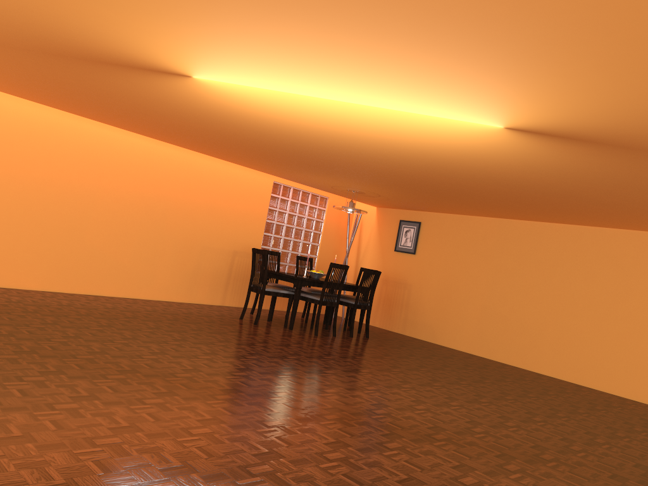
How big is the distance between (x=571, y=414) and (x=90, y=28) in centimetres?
419

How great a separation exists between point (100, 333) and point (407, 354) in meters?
3.14

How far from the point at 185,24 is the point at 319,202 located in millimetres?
5743

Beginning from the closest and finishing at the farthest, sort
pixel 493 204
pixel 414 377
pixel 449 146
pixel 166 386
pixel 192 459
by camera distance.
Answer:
pixel 192 459, pixel 166 386, pixel 449 146, pixel 414 377, pixel 493 204

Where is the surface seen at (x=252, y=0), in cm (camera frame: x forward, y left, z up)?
(205, 26, 88)

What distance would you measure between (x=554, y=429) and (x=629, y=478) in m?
0.80

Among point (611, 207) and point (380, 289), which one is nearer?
point (611, 207)

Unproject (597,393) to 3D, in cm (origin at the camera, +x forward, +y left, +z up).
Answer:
(561, -273, -151)

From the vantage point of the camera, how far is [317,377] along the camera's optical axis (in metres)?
3.96

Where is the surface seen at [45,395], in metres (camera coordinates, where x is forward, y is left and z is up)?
(2.53, 1.26, -0.69)

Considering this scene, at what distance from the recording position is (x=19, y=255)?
5381mm

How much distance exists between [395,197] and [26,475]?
5.48m

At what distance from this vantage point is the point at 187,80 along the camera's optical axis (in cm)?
328

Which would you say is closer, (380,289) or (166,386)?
(166,386)

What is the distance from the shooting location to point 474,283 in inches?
277

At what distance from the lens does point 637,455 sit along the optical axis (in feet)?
11.3

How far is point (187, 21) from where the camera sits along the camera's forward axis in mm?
2363

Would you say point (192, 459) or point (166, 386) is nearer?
point (192, 459)

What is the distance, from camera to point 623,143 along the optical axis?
2.94 metres

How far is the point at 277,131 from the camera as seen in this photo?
4.27 m

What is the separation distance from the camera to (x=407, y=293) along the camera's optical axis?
25.4 feet

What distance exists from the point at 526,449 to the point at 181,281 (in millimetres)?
4570

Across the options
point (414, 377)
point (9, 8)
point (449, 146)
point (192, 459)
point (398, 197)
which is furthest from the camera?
point (398, 197)
